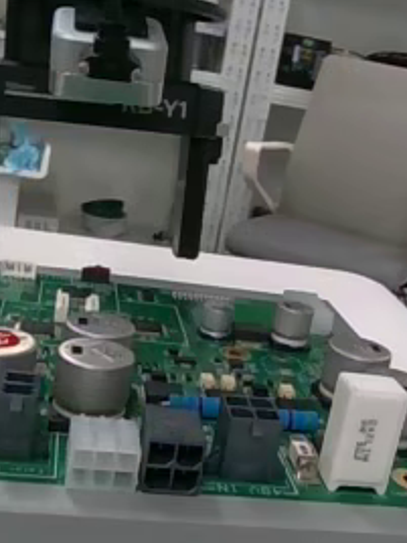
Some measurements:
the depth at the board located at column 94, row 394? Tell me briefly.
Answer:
Roughly 0.18m.
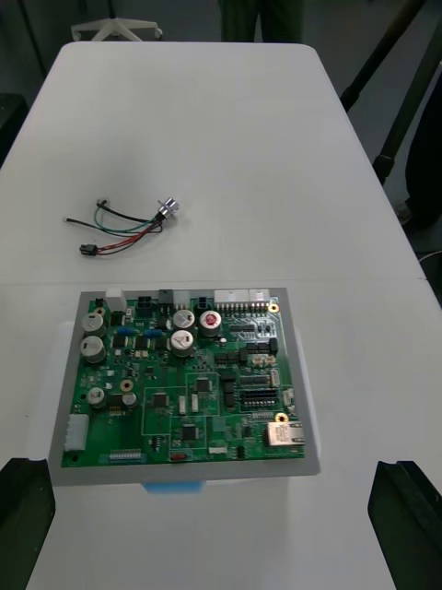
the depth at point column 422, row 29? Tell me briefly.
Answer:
Roughly 3.07m.
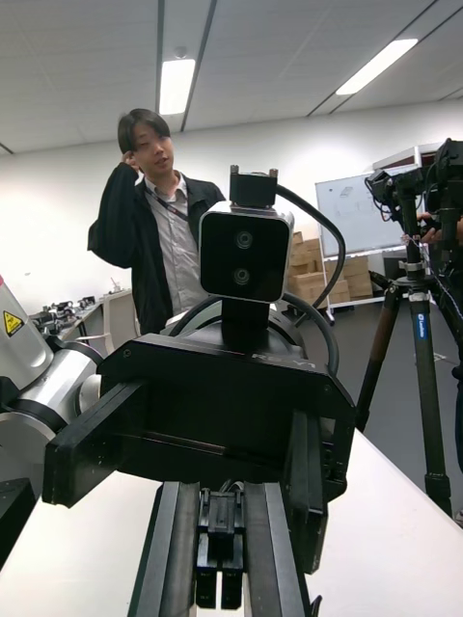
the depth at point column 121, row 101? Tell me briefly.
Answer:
Roughly 3.98m.
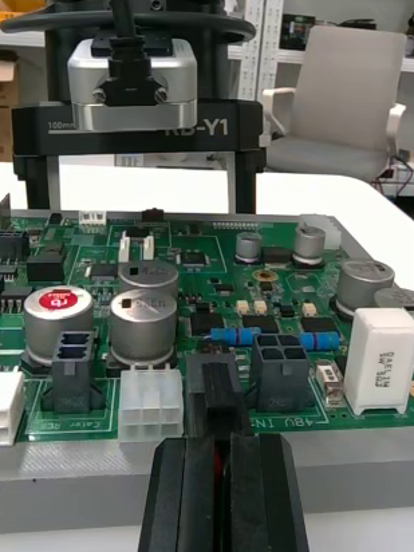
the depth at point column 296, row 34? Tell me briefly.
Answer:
Roughly 2.58m.
